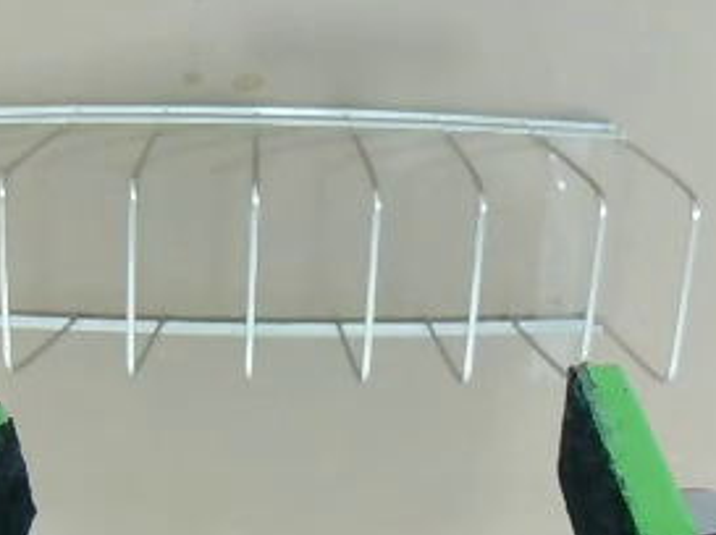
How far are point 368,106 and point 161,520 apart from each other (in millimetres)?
208

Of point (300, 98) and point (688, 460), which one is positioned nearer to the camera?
point (300, 98)

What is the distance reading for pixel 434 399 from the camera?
1.357ft

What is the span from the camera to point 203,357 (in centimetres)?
40.3

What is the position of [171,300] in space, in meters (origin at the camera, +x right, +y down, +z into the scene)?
(-0.078, 0.014, 0.397)

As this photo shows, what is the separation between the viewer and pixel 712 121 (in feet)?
1.29

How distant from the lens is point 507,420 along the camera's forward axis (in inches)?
16.45

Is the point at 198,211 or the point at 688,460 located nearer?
the point at 198,211

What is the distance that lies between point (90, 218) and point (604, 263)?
220 millimetres

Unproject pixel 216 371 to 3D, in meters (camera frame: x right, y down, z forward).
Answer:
(-0.061, 0.045, 0.405)

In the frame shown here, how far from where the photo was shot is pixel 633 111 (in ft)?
1.28

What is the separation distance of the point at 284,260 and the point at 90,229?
3.25 inches

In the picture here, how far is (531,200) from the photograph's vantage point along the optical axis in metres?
0.40

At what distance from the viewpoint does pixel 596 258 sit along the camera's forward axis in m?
0.40

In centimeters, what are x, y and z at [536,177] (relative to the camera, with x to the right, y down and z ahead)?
(7.5, -3.7, 39.3)

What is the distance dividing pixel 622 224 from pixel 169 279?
0.640ft

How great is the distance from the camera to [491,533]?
16.96 inches

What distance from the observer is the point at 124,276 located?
15.48 inches

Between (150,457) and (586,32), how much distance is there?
0.26 m

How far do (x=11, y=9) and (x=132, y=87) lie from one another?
0.06 m
